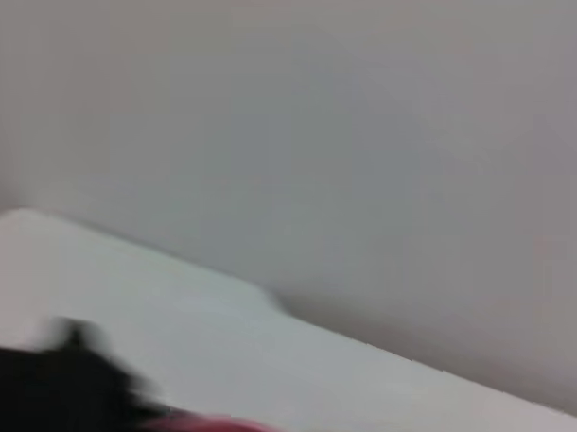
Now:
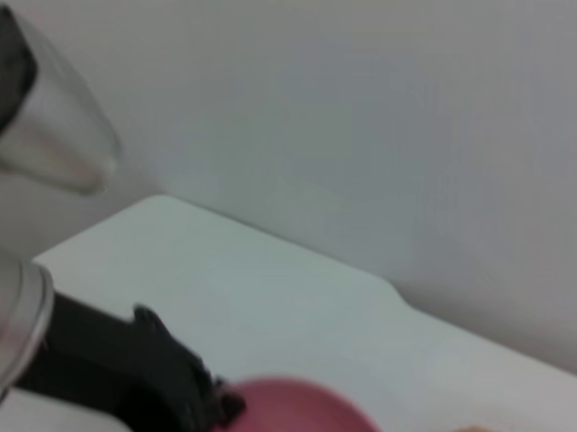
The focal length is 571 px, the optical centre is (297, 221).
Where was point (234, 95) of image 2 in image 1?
[42, 91]
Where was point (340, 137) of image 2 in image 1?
[163, 132]
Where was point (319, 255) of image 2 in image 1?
[159, 261]
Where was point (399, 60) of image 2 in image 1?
[209, 48]
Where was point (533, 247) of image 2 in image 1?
[361, 236]
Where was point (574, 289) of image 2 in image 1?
[403, 275]
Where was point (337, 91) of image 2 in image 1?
[151, 82]
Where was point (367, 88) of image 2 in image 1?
[181, 78]
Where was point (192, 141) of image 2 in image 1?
[5, 144]
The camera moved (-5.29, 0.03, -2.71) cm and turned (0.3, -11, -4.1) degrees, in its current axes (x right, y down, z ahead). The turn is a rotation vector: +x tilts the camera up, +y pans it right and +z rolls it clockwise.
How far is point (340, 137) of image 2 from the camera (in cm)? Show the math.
In image 1: (163, 132)
Lens distortion: small
With the camera's turn undone = (163, 132) rotated by (-0.3, 11, 4.1) degrees = (281, 132)
Disparity in x = 281 - 340 = -59 px
Pixels from centre = 281 - 297 = -16 px
Depth = (focal length * move right - pixels from centre * move ahead) / disparity = (571 * (-5.29) - (-16) * (-2.71)) / (-59) = (-3020.59 - 43.36) / (-59) = -3063.95 / (-59) = 51.9 cm
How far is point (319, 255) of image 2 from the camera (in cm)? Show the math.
In image 1: (159, 261)
Lens distortion: small
With the camera's turn undone = (159, 261) rotated by (-0.3, 11, 4.1) degrees = (269, 257)
Disparity in x = 269 - 319 = -50 px
Pixels from centre = 269 - 297 = -28 px
Depth = (focal length * move right - pixels from centre * move ahead) / disparity = (571 * (-5.29) - (-28) * (-2.71)) / (-50) = (-3020.59 - 75.88) / (-50) = -3096.47 / (-50) = 61.9 cm
